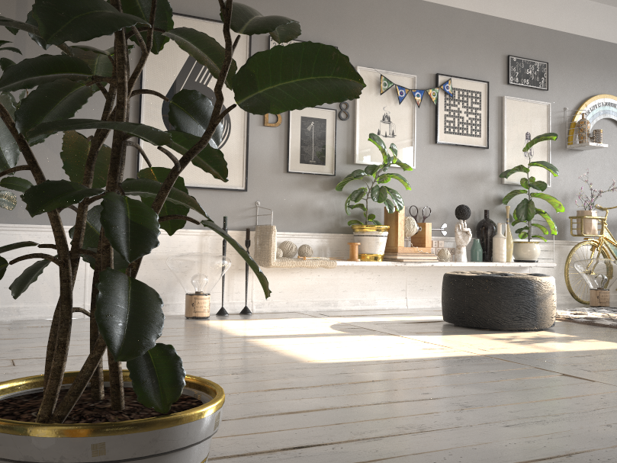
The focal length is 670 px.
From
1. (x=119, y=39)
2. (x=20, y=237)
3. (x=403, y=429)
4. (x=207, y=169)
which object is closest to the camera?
(x=119, y=39)

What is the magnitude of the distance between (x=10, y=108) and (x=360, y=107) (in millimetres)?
4365

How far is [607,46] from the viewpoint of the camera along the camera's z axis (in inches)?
266

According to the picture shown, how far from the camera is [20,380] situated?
1059 mm

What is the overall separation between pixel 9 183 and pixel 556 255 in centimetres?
486

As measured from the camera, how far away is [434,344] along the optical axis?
358cm

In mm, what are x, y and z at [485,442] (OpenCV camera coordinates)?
(471, 559, 1822)

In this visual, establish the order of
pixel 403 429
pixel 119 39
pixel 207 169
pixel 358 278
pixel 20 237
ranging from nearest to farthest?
pixel 119 39, pixel 207 169, pixel 403 429, pixel 20 237, pixel 358 278

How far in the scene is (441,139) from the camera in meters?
5.77

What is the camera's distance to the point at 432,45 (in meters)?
5.76

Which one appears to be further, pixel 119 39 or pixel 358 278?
pixel 358 278

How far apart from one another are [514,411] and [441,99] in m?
4.02

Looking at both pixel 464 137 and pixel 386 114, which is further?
pixel 464 137

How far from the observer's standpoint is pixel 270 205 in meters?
5.06

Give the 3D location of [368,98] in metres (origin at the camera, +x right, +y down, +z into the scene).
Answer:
(0.49, -1.08, 5.43)

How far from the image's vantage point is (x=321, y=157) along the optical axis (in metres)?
5.24

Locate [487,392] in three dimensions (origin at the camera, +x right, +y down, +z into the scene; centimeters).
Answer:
(64, 57, 244)

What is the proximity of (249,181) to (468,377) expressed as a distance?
269 centimetres

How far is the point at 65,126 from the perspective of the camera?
718mm

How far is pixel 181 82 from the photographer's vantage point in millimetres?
4727

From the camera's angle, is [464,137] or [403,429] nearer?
[403,429]

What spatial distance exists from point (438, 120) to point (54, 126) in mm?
5260

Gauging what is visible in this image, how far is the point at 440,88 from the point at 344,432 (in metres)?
4.40
